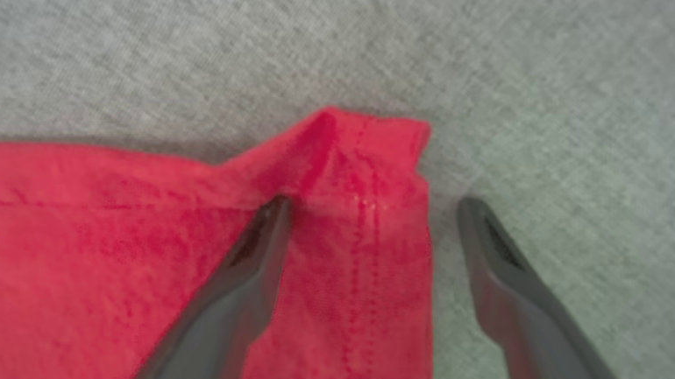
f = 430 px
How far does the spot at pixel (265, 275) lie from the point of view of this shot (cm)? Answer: 8.4
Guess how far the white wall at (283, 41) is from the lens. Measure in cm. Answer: not in this picture
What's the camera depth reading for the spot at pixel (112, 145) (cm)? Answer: 11.4
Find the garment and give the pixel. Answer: (26, 269)
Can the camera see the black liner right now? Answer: no
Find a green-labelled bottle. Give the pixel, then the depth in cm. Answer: no green-labelled bottle in this image
